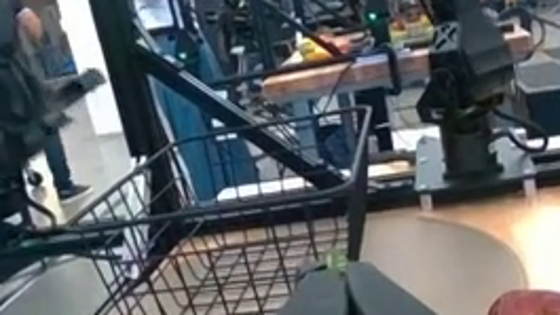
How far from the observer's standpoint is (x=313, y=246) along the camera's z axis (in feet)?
2.274

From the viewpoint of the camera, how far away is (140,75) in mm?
781

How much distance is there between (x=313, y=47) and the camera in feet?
7.413

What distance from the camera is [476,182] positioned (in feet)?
2.373

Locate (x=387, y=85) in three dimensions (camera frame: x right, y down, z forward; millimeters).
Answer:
(305, -201, 1948)

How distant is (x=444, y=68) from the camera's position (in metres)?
0.716

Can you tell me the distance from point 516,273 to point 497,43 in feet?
0.882

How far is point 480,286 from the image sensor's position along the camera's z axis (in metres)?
0.544

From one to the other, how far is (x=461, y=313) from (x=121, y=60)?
1.543 ft

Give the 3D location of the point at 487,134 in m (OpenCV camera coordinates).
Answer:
(0.221, -0.024, 0.732)

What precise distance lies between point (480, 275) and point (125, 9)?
47.4 cm

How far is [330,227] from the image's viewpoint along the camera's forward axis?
0.749 metres

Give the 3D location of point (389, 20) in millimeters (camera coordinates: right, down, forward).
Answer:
(328, -407, 2058)

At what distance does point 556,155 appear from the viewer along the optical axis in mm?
761

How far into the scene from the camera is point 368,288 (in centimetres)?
9.6
